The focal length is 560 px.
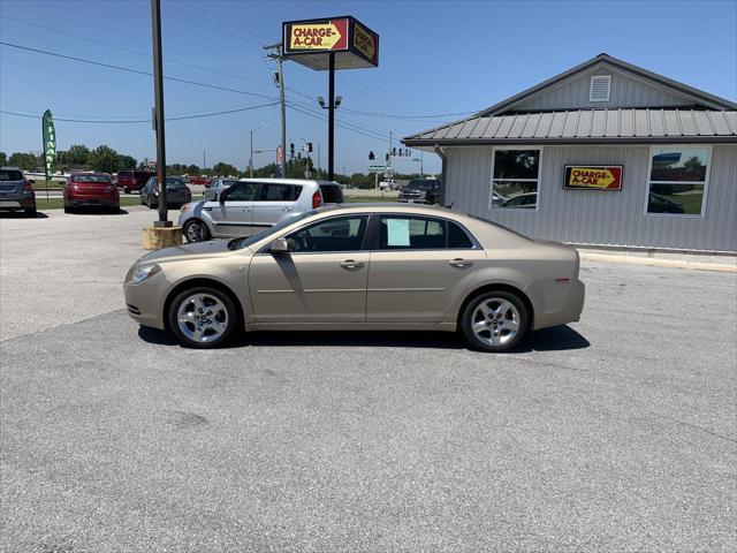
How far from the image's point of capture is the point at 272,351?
548 cm

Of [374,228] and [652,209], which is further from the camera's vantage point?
[652,209]

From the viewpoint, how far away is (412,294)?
5527 mm

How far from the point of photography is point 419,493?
3.06 m

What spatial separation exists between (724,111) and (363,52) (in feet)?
36.2

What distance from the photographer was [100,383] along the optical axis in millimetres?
4562

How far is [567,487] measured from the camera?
3.15 m

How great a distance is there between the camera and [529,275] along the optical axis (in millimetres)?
5551

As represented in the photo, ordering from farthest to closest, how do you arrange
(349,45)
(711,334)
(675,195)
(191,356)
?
1. (349,45)
2. (675,195)
3. (711,334)
4. (191,356)

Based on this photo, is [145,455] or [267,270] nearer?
[145,455]

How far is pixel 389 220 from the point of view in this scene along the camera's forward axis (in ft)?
18.6

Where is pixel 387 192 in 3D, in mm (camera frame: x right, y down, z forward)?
(2456, -10793, 72812)

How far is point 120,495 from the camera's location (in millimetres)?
2973

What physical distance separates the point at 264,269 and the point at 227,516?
2.96 m

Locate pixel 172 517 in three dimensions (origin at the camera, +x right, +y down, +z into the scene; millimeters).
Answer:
(-975, 1198, 2797)

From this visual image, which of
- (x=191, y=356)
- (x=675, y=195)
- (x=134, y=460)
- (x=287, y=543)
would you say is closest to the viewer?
(x=287, y=543)

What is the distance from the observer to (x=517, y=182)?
1390cm

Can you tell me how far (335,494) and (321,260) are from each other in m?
2.81

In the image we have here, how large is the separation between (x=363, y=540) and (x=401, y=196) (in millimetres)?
30603

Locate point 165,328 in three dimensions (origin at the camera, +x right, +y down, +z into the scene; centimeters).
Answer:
(-201, 52, 556)

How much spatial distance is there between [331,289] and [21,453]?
2877mm

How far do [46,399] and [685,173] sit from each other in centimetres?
1315

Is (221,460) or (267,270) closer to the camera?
(221,460)
